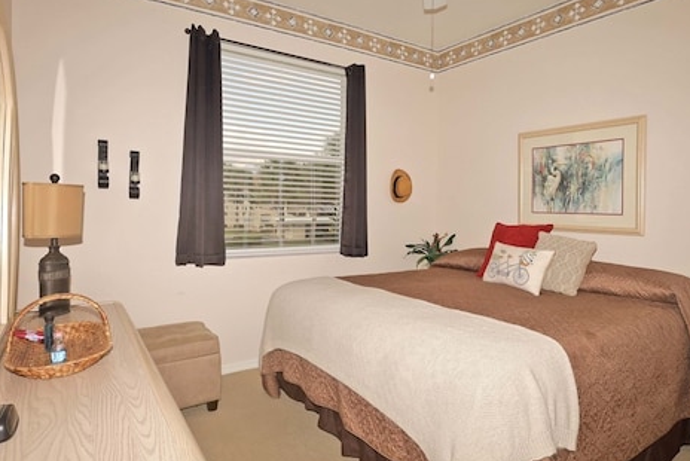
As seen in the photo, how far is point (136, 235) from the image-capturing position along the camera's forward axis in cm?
316

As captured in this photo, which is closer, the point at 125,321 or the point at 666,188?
the point at 125,321

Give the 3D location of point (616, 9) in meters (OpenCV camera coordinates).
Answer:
(1.97, -1.60, 2.97)

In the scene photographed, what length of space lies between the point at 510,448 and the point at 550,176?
8.39 feet

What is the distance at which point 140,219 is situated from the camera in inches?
125

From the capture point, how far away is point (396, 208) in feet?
14.3

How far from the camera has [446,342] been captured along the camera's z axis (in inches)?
67.3

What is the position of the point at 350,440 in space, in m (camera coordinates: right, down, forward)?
(0.03, 1.05, 2.23)

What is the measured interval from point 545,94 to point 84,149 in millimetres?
3438

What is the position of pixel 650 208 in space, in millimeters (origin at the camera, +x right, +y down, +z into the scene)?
(2095, -148, 2843)

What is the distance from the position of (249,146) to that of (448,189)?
2.03 m

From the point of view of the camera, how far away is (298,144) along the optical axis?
3821 mm

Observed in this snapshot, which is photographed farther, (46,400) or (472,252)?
(472,252)

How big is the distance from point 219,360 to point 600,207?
2.85m

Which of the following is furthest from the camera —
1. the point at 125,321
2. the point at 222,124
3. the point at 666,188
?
the point at 222,124

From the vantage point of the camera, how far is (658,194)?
9.19 ft

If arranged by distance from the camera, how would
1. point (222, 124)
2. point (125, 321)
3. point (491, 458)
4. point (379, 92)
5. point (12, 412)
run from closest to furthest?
point (12, 412), point (491, 458), point (125, 321), point (222, 124), point (379, 92)

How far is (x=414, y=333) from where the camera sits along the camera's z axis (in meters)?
1.84

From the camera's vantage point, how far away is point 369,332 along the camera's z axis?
2.02 meters

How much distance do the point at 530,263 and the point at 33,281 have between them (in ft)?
10.1

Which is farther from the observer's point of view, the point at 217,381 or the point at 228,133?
the point at 228,133

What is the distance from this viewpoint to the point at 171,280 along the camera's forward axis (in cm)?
330

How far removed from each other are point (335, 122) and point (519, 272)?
217cm
